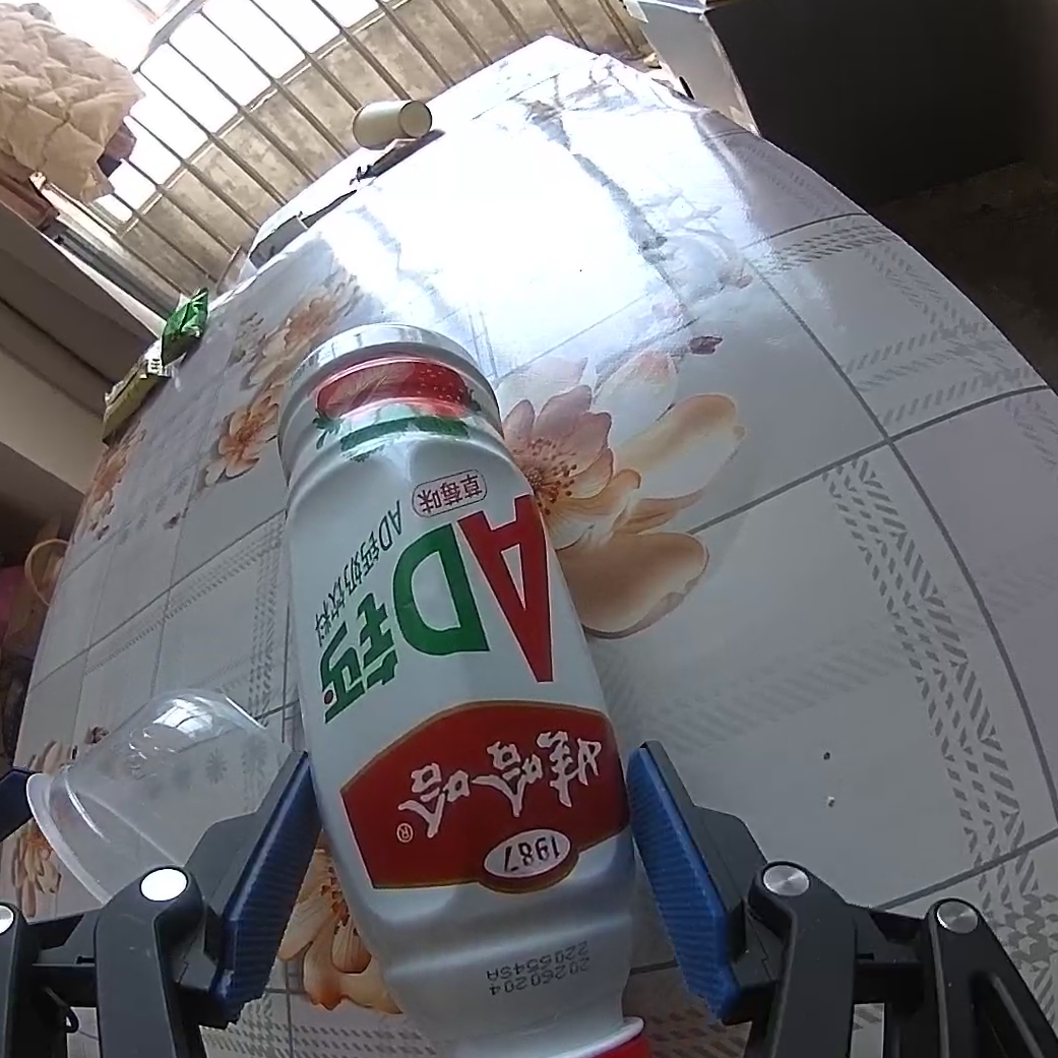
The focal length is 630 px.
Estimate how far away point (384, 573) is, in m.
0.11
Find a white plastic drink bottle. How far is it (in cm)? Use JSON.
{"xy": [449, 690], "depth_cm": 10.0}
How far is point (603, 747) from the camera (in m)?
0.10
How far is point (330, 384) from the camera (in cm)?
14.9
